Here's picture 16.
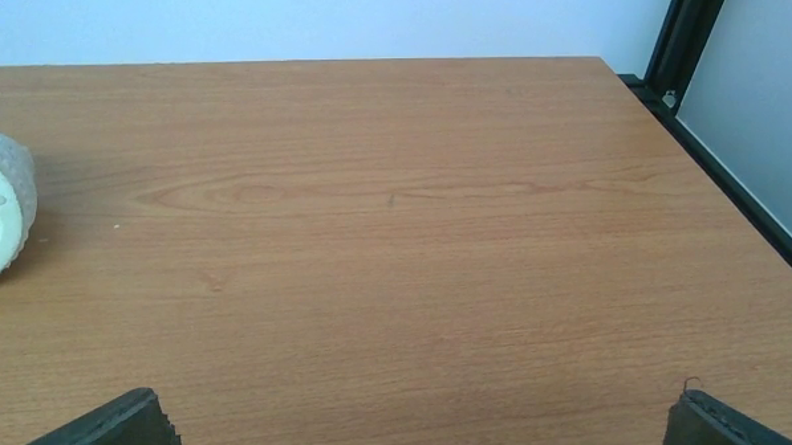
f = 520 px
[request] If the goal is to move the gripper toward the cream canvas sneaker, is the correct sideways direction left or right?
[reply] left
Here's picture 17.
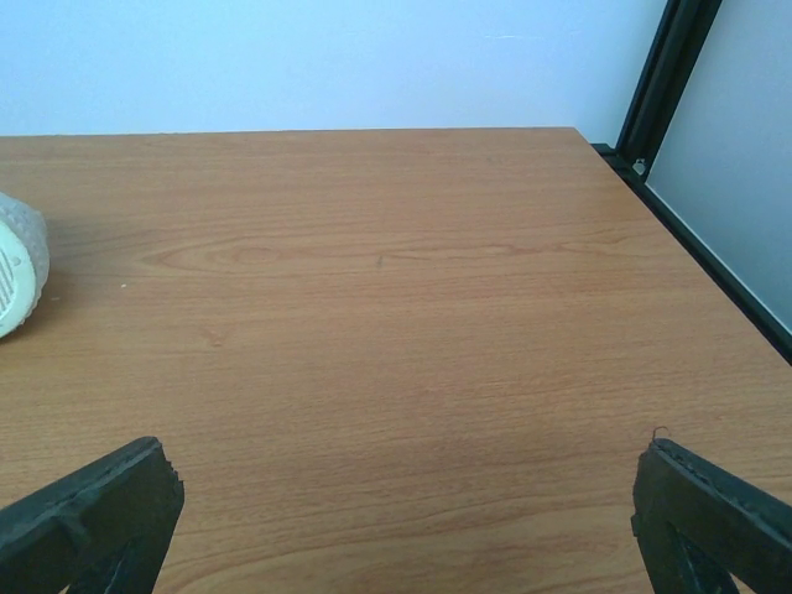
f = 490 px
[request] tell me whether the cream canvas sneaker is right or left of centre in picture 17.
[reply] left
